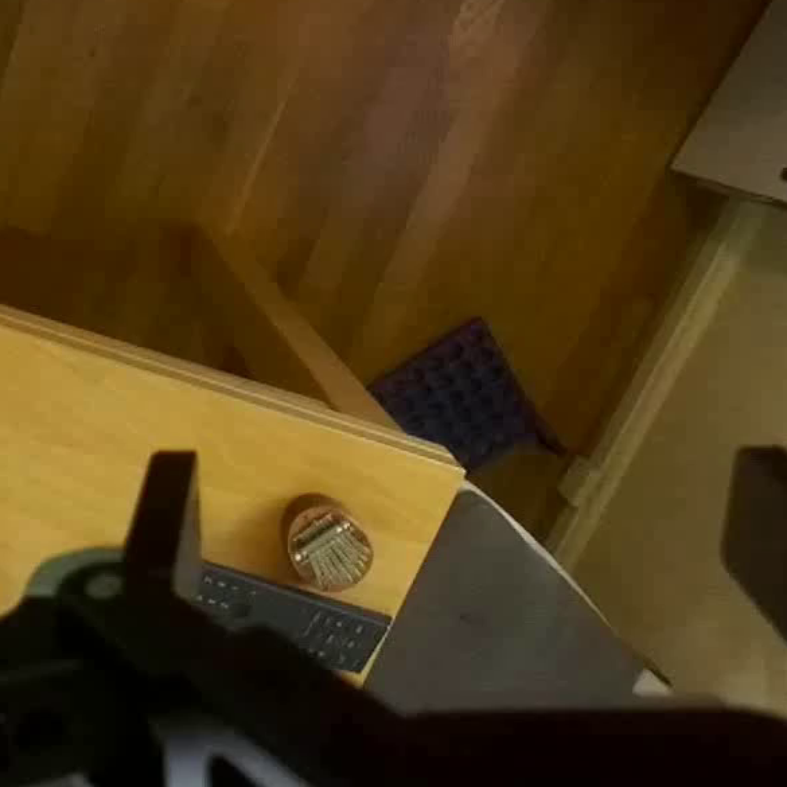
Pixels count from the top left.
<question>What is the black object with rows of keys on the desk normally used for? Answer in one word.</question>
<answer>Typing</answer>
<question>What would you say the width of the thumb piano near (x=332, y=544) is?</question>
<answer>roughly 4.5 centimeters</answer>
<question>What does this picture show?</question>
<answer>A view from above, past a dark gripper, of a wooden desk with a thumb piano and a black keyboard on it, and a dark quilted cushion below near a wooden floor.</answer>
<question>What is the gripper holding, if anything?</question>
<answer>Nothing, it's empty.</answer>
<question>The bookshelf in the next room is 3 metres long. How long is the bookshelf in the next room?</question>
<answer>The bookshelf is 3 metres long.</answer>
